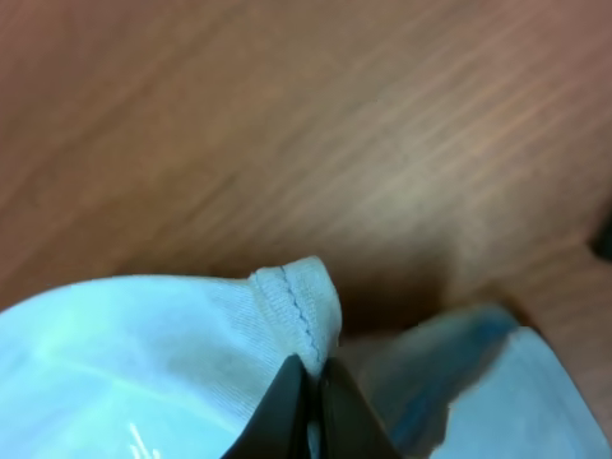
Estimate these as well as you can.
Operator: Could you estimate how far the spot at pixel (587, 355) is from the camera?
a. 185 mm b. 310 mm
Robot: a.
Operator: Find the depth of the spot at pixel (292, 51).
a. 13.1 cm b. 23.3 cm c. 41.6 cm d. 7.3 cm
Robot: b.
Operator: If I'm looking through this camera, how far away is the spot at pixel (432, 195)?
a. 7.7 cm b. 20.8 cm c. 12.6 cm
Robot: b.
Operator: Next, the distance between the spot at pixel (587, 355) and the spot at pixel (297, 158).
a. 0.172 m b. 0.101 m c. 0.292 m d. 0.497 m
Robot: a.
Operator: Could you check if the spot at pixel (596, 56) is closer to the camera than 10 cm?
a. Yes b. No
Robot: b.
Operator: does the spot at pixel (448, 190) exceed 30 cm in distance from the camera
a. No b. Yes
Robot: a.
